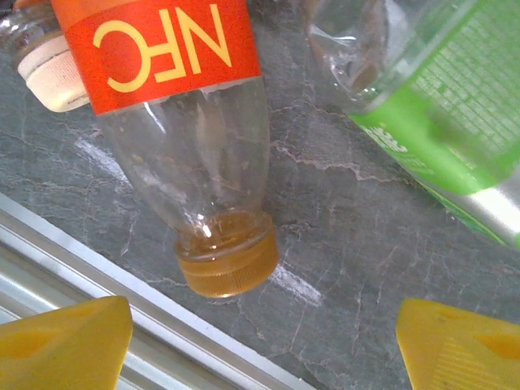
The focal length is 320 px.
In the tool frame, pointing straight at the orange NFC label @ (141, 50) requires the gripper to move up.
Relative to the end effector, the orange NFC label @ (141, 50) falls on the left.
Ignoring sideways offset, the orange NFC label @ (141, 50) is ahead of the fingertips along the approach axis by 2.1 cm.
